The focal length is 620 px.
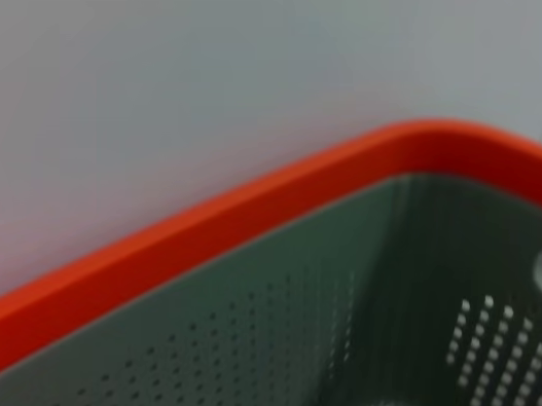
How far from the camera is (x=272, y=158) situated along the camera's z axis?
0.892 ft

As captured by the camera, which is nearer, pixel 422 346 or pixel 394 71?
pixel 394 71

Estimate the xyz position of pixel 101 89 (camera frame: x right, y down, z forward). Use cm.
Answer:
(-5.6, -3.8, 20.7)

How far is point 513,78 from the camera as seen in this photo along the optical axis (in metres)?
0.364

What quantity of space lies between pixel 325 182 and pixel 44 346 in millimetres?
130

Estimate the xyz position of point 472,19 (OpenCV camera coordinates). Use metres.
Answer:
(0.098, -0.090, 0.312)

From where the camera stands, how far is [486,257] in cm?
30.4

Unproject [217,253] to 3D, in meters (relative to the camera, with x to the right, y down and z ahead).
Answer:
(-0.022, 0.020, 0.251)

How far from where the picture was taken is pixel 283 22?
0.238 m

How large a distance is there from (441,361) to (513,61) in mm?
171

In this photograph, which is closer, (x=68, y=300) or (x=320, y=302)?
(x=68, y=300)

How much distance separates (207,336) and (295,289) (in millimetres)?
49

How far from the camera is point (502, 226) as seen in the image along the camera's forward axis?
0.960 feet

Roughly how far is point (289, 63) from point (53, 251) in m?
0.116

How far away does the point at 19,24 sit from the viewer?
0.181 metres

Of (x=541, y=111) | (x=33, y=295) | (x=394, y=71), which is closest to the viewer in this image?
(x=33, y=295)

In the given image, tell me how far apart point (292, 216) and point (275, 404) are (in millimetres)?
121

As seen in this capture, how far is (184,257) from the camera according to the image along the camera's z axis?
0.241m

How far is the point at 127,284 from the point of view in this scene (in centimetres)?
22.9

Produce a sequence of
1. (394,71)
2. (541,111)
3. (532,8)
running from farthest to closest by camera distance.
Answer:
(541,111) > (532,8) > (394,71)

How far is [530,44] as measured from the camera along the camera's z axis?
1.174 feet

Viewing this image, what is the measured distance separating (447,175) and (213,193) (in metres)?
0.111

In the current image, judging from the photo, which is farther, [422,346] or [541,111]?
[541,111]
